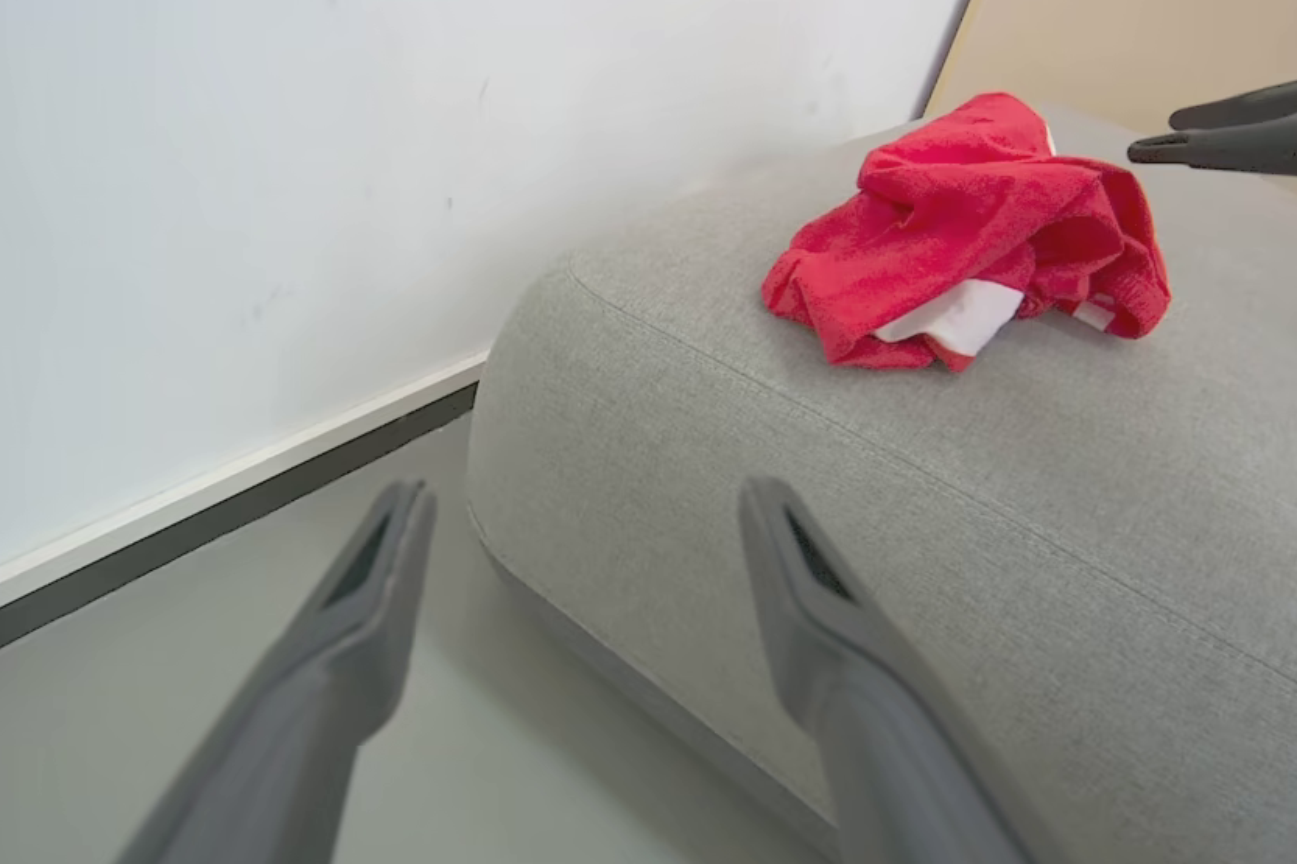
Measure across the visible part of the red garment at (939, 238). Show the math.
Physical span ≈ 19.2 cm
Endpoints: (773, 269), (1145, 200)
Apparent span = sqrt((1145 - 773)^2 + (269 - 200)^2) = 378 px
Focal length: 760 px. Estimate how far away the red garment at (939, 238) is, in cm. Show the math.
Distance from the camera = focal length * physical span / apparent span = 760 * 19.2 / 378 = 38.6 cm
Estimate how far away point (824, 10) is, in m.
1.020
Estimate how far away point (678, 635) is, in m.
0.467
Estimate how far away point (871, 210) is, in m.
0.406
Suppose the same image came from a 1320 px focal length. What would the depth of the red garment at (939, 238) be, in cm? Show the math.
Distance from the camera = focal length * physical span / apparent span = 1320 * 19.2 / 378 = 67.0 cm
